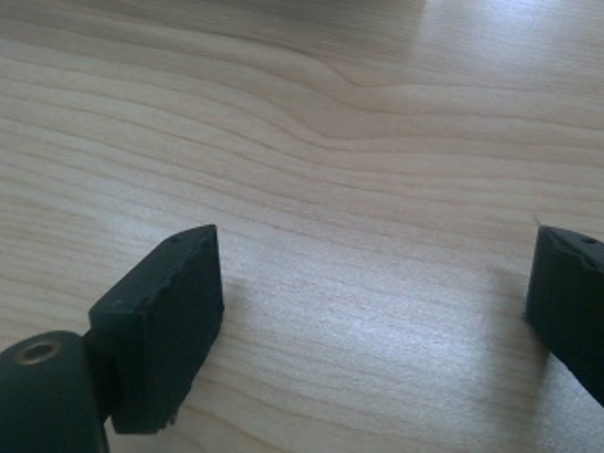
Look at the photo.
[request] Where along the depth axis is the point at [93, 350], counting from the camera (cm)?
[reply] 6.4
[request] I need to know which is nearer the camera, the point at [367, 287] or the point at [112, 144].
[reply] point at [367, 287]
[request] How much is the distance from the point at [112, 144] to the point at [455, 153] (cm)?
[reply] 10.9
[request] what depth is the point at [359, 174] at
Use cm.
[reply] 12.3
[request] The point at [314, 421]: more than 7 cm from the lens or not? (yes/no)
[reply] yes
